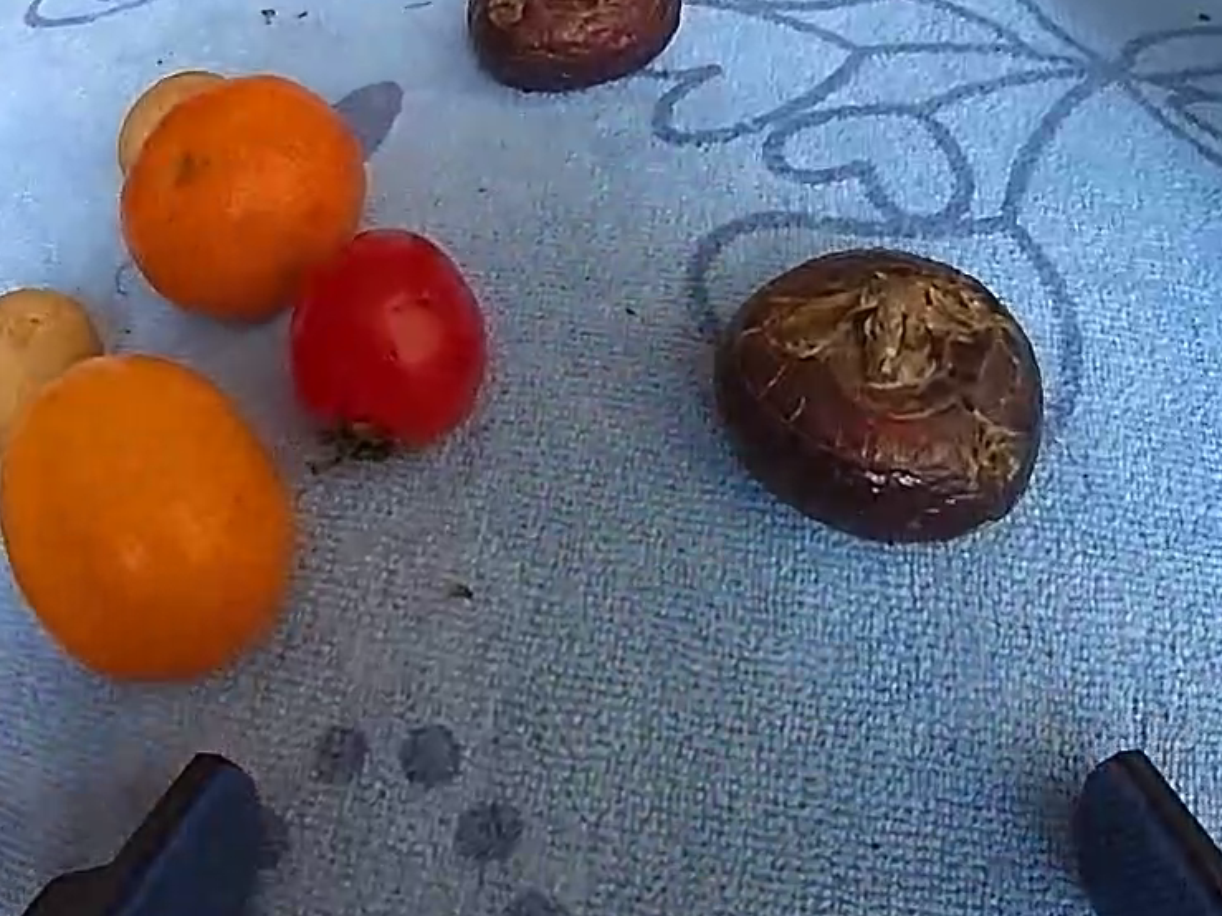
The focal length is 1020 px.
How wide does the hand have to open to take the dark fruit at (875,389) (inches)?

1.6 in

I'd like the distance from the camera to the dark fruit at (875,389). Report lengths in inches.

4.6 in

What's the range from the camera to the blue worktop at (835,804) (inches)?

4.4 in

